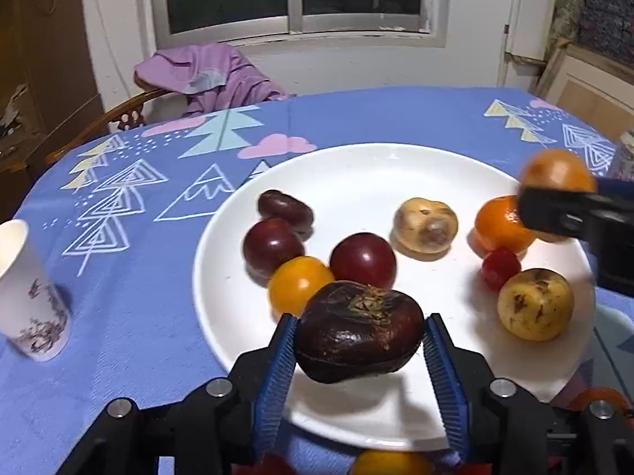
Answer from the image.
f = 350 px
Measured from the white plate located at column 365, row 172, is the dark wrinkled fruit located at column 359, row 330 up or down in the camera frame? Down.
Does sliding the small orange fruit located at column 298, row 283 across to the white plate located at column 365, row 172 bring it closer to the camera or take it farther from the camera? Farther.
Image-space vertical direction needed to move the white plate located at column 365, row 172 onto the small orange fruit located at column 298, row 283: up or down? Down.
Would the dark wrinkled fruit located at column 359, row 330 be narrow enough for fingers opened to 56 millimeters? Yes.
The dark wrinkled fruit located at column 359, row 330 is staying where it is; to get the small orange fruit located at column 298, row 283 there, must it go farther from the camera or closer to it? Closer.
